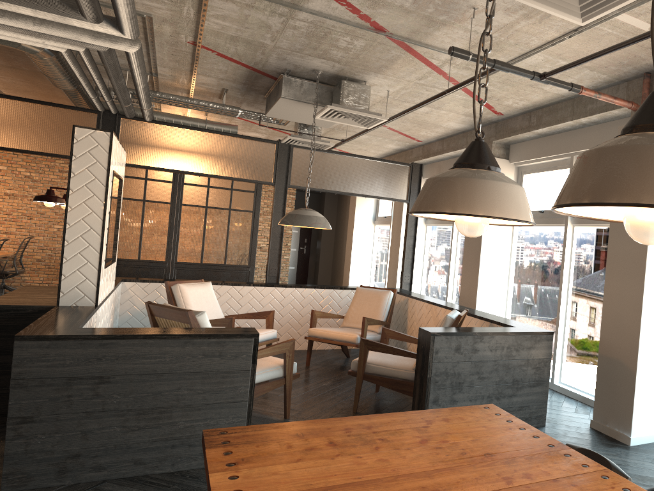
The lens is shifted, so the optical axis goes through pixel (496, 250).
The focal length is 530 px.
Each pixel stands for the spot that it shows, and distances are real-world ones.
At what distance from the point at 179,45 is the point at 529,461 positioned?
5003 millimetres

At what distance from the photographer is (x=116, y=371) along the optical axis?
118 inches

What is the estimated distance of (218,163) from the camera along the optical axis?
273 inches

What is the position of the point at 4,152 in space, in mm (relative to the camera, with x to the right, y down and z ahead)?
(-8697, -1739, 9398)

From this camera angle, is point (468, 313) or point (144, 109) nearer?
point (468, 313)

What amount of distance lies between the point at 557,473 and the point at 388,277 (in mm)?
8045

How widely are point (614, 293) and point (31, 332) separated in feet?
12.9

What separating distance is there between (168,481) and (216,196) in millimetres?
5726

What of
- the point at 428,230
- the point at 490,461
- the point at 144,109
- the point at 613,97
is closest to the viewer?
the point at 490,461

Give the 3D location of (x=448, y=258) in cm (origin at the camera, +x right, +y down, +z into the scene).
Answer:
(-76, 12, 858)

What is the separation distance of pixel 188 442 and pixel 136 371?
524mm

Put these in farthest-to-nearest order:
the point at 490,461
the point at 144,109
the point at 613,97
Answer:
the point at 144,109 > the point at 613,97 > the point at 490,461

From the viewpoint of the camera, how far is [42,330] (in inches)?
115

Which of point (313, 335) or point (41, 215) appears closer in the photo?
point (313, 335)

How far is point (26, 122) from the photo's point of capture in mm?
5934

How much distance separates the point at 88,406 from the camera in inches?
116

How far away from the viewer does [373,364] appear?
460cm

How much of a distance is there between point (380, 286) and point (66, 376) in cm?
831

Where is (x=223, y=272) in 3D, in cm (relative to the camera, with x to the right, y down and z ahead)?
(-407, 33, 796)

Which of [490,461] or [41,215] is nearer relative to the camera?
[490,461]

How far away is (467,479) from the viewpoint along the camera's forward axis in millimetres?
1586

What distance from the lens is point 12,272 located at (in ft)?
28.8

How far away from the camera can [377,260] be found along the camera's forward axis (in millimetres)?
11521
